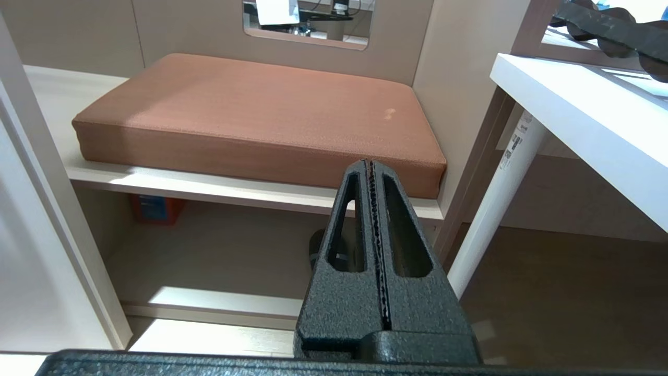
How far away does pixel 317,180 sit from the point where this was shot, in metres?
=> 0.636
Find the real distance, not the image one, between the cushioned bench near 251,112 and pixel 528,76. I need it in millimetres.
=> 483
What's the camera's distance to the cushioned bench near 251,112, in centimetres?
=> 66.1
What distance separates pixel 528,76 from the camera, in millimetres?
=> 370
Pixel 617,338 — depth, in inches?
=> 37.6
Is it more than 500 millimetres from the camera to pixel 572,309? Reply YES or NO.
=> YES.
